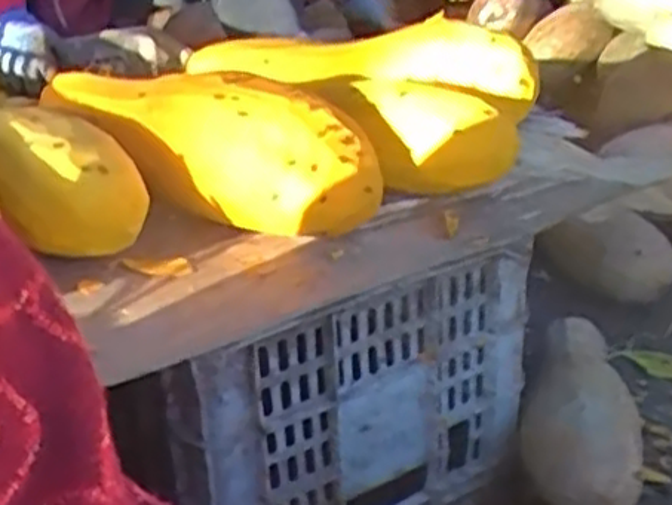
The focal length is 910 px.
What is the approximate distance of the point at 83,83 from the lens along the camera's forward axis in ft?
2.69

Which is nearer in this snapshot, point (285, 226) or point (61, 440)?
point (61, 440)

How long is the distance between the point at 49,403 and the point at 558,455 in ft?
2.27

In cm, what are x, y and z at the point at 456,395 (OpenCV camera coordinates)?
(10.5, 12.5, 79.6)

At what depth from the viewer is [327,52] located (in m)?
0.97

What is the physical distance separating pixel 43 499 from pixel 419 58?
2.729 feet

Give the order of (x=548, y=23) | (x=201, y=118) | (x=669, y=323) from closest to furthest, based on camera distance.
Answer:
1. (x=201, y=118)
2. (x=669, y=323)
3. (x=548, y=23)

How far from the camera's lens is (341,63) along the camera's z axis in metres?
0.97

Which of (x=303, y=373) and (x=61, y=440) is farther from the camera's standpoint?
(x=303, y=373)

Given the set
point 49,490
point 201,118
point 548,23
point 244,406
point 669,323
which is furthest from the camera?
point 548,23

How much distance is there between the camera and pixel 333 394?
2.379 feet

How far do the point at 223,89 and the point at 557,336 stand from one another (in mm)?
446

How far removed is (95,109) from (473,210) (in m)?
0.35

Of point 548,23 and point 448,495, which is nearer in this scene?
point 448,495

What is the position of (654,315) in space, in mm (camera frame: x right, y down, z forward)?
(367, 73, 1045)

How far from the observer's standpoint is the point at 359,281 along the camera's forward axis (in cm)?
70.2

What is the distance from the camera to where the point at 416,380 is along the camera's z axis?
759 mm

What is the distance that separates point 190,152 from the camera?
76.2 cm

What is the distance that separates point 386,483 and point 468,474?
0.09 m

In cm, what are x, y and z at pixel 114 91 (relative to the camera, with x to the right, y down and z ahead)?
(-19.6, -14.3, 81.0)

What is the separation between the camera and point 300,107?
2.431ft

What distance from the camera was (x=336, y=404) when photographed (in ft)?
2.40

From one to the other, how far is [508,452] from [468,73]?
0.36 m
